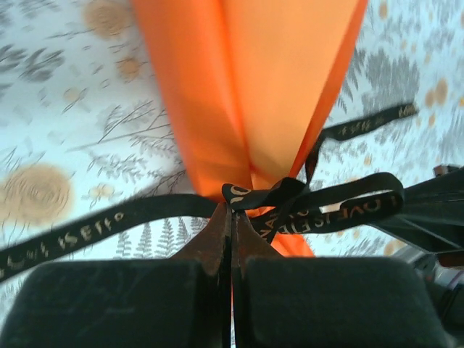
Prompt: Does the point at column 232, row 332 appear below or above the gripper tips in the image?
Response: below

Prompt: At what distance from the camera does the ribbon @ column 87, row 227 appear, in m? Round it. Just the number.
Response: 0.23

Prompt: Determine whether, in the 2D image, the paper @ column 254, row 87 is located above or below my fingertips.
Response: above

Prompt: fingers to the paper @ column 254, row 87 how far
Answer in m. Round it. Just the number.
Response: 0.09

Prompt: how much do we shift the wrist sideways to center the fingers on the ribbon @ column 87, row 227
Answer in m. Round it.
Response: left by 0.12

